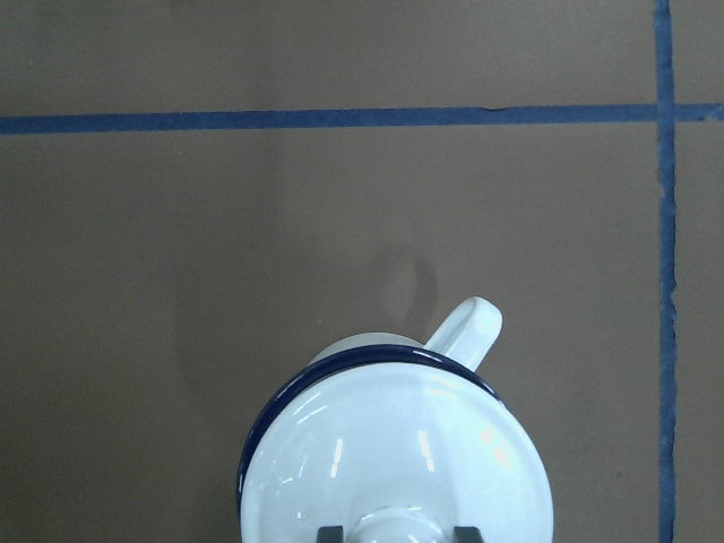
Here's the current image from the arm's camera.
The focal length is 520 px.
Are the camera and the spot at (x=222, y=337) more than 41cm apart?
No.
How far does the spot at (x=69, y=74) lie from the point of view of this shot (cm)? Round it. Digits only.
29
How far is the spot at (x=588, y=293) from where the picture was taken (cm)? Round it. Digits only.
30
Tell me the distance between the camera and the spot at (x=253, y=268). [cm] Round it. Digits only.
30
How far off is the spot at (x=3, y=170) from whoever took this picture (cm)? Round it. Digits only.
29
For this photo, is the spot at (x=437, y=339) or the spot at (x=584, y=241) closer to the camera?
spot at (x=437, y=339)
